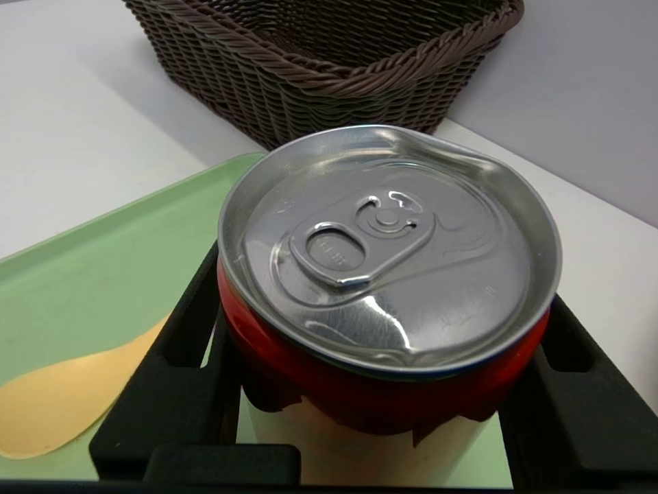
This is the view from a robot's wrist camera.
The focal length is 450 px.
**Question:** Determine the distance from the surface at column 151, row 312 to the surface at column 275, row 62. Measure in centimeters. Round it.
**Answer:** ~15 centimeters.

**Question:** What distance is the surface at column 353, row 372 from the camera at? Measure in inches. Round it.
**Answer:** ~3 inches.

